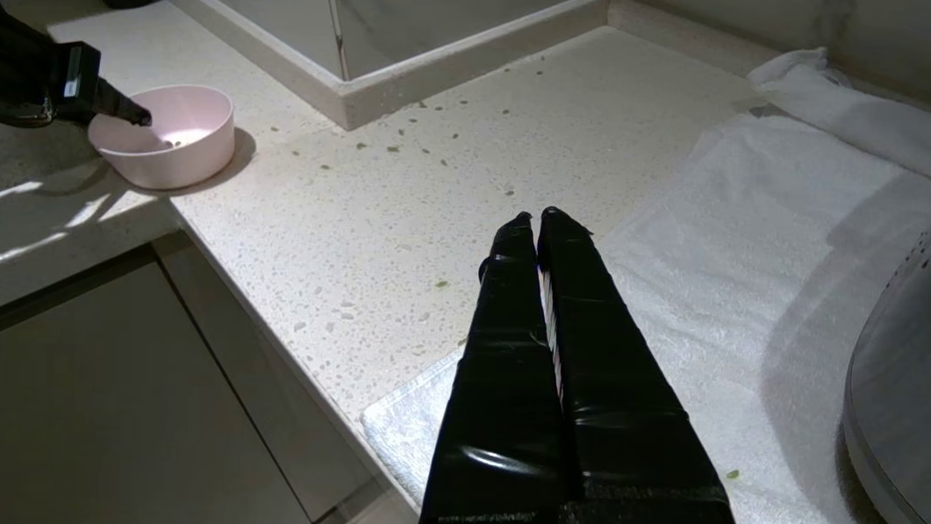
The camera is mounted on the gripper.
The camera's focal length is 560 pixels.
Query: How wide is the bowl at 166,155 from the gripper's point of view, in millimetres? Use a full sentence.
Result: The breadth of the bowl at 166,155 is about 118 mm.
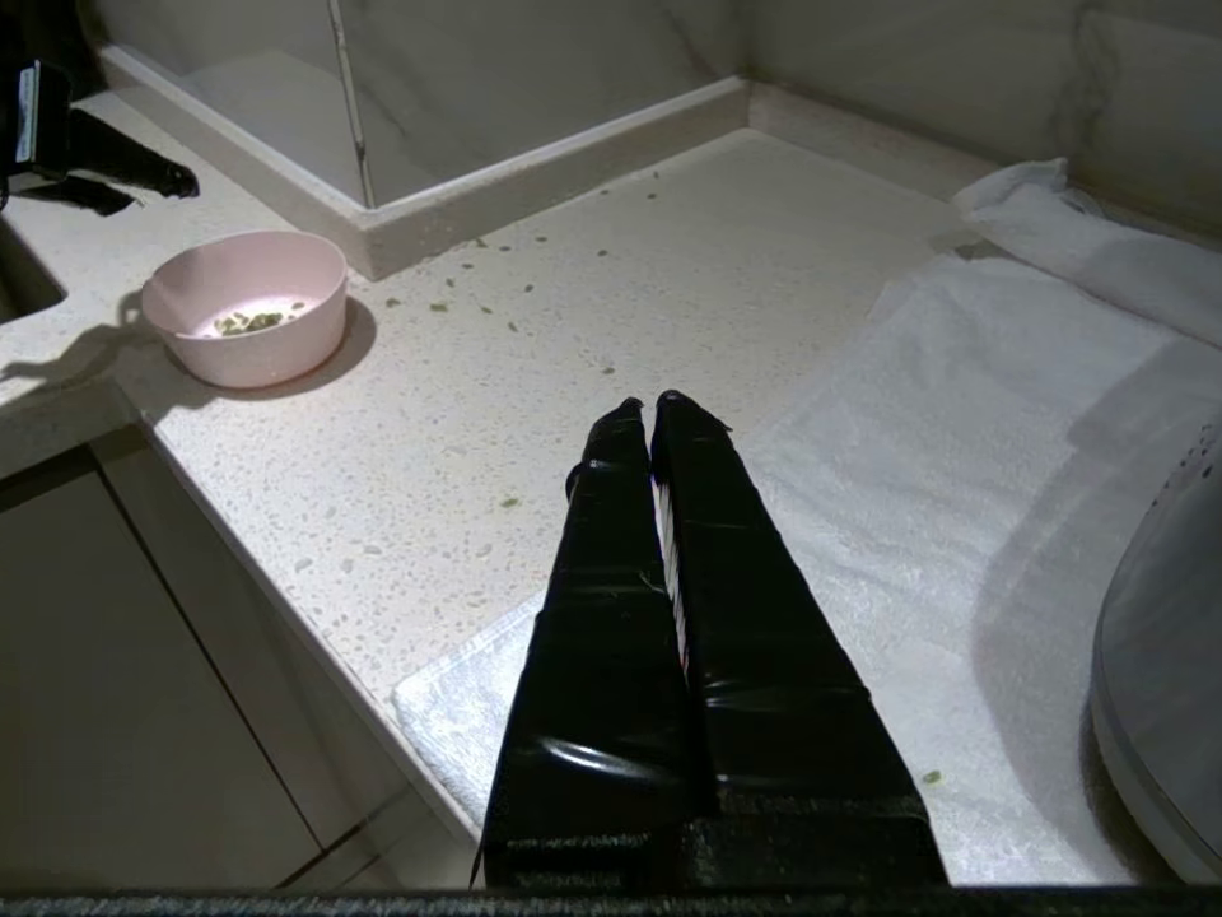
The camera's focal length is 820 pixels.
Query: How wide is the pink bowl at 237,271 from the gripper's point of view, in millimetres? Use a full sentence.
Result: The breadth of the pink bowl at 237,271 is about 120 mm.
